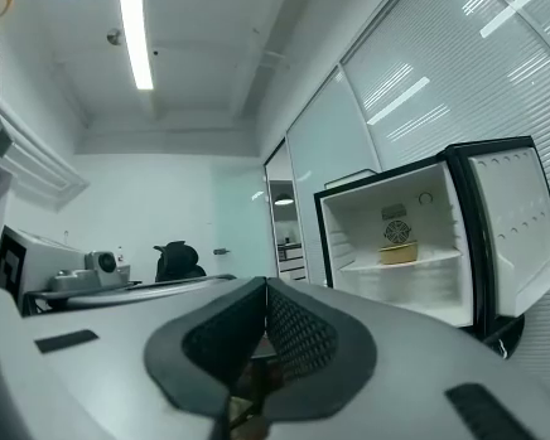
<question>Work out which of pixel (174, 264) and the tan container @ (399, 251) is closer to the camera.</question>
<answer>the tan container @ (399, 251)</answer>
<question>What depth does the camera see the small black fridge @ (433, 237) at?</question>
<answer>0.55 meters</answer>
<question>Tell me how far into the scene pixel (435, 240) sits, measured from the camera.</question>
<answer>0.54 meters</answer>
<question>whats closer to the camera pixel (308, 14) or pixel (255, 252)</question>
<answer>pixel (308, 14)</answer>
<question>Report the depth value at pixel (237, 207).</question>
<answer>2.81 meters</answer>
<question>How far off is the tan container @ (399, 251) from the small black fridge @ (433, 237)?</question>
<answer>0.20 meters</answer>
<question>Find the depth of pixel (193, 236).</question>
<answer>2.51 meters</answer>
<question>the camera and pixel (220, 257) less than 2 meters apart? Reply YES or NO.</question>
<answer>NO</answer>
